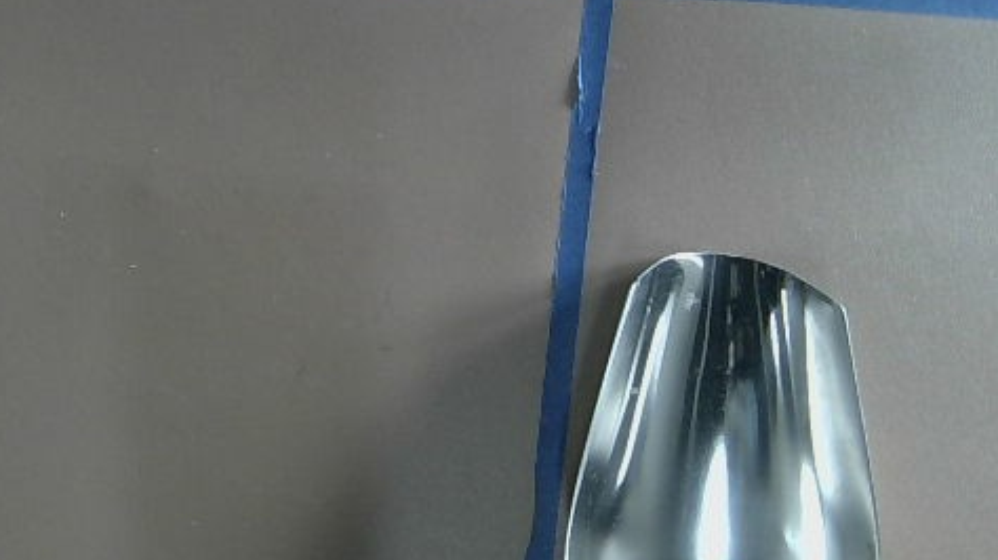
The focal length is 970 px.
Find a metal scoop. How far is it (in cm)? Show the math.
Pixel: (725, 508)
Edge pixels: (573, 493), (872, 493)
Apparent size = 872 - 573 = 299 px
Physical size ~ 9.7 cm
Distance from the camera = focal length * physical size / apparent size = 970 * 9.7 / 299 = 31.5 cm
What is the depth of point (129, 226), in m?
0.359
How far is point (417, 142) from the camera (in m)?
0.348
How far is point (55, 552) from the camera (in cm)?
36.8
